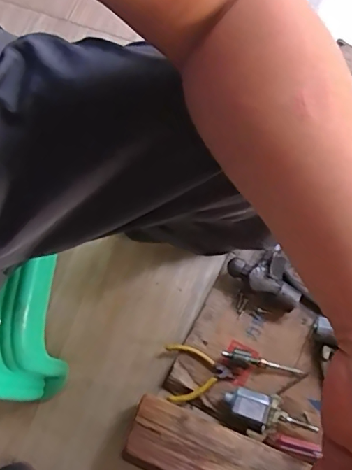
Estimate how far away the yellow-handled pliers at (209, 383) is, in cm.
73.2
